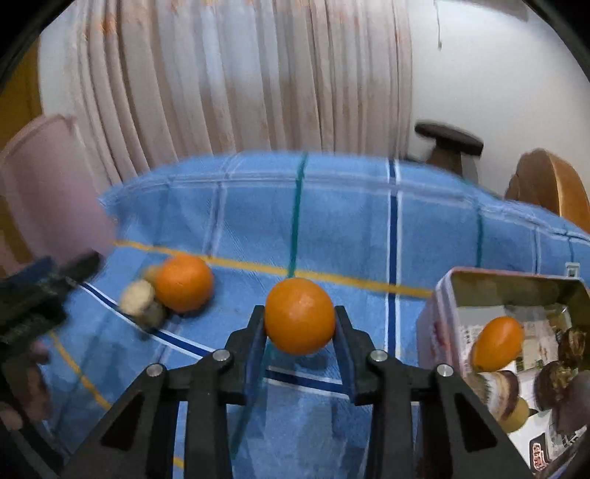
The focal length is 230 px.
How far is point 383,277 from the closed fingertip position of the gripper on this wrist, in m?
0.074

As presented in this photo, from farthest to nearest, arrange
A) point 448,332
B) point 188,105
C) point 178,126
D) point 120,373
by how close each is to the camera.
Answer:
point 178,126 → point 188,105 → point 120,373 → point 448,332

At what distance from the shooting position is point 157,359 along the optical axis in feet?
0.418

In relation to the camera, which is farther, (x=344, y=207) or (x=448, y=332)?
(x=344, y=207)

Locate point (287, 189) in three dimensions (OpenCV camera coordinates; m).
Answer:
(-0.009, -0.054, 0.186)

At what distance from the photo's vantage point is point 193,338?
0.141m

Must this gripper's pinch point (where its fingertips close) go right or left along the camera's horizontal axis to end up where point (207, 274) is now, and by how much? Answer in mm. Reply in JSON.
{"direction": "left", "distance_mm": 68}

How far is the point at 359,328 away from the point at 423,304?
5.5 cm

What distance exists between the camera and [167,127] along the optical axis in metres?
0.657

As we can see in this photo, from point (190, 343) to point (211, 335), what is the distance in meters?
0.018

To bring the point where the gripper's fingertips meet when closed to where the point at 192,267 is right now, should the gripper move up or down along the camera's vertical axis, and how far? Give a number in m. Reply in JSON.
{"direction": "up", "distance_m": 0.027}

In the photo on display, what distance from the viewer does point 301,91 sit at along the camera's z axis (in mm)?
939

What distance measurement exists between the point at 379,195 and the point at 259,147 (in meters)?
1.014

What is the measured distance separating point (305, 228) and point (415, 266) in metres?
0.091

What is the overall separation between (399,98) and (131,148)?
2.088 m

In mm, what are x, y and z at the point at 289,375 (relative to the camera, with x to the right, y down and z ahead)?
(-5, 72, 121)

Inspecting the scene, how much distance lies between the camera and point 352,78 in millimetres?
1117

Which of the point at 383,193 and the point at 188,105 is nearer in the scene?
the point at 383,193

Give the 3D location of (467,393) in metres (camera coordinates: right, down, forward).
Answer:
(0.055, 0.045, 0.046)

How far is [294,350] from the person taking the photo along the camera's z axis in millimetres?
97

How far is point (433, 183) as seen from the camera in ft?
0.516

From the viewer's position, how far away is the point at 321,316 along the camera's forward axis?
0.099 metres

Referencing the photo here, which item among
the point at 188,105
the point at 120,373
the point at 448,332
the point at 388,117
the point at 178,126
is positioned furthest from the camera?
the point at 388,117

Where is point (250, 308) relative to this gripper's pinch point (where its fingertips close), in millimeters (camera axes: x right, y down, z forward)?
(-35, 3, 29)

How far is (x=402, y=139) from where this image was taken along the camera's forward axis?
1.879 m

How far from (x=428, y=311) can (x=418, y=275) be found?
1.64 inches

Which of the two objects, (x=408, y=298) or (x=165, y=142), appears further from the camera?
(x=165, y=142)
